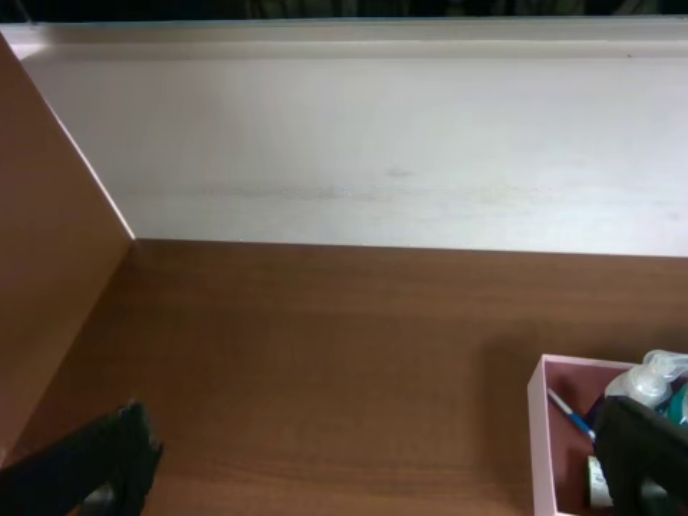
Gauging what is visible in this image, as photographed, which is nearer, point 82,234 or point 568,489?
point 568,489

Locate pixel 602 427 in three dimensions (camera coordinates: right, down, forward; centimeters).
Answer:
(5.3, 3.5, 9.1)

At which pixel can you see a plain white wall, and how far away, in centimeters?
[422, 144], 69.0 centimeters

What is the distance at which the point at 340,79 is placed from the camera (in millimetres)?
633

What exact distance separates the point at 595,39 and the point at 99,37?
0.642 meters

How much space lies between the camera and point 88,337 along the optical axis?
804 mm

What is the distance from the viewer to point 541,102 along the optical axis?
61.1 cm

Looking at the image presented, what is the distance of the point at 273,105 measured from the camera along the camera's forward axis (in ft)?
2.233

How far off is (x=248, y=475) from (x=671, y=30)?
0.773 metres

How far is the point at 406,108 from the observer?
0.649 metres

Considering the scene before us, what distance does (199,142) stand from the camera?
751mm

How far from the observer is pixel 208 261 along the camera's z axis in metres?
0.891

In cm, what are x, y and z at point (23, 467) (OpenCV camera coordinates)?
(-4.5, 3.0, 6.9)

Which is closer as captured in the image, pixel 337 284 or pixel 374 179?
pixel 374 179

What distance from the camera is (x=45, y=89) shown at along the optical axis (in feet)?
2.361

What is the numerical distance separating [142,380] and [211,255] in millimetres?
260

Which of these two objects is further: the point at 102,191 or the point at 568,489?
the point at 102,191

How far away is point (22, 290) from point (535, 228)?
0.804 m
